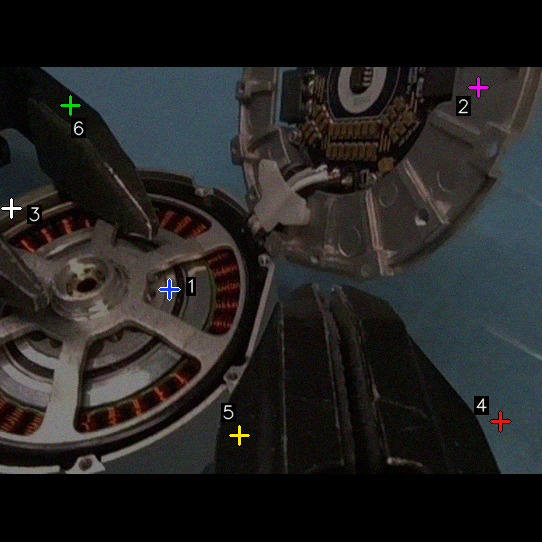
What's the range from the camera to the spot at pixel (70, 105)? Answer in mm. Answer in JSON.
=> {"estimate_mm": 152}
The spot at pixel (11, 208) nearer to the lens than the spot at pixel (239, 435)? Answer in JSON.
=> {"estimate": false}
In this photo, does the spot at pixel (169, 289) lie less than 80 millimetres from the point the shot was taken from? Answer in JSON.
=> {"estimate": false}
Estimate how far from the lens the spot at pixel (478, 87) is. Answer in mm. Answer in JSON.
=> {"estimate_mm": 97}
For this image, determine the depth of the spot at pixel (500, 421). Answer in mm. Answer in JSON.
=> {"estimate_mm": 148}
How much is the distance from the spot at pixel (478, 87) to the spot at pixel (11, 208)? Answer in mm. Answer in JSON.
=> {"estimate_mm": 125}
